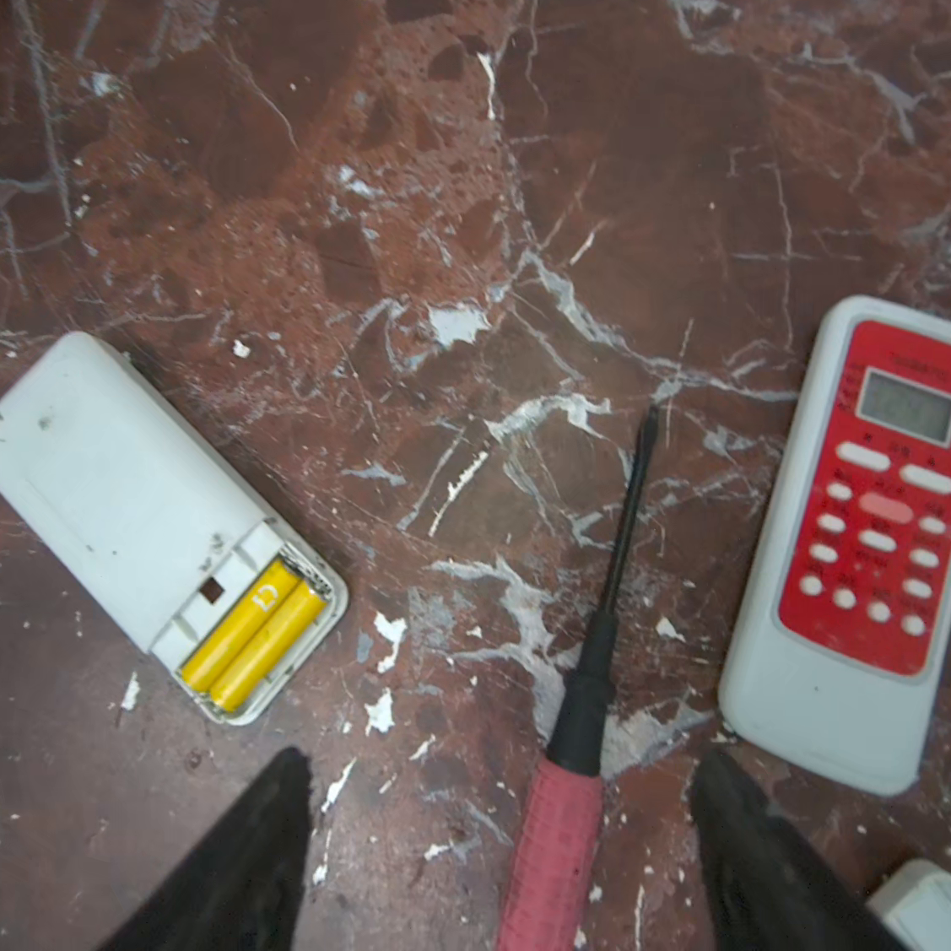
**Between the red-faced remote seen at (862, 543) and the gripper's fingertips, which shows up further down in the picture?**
the gripper's fingertips

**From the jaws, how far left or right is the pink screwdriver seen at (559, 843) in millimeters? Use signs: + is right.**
+19

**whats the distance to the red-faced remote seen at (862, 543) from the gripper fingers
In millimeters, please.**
133

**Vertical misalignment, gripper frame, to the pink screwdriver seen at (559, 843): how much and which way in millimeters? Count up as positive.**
-72

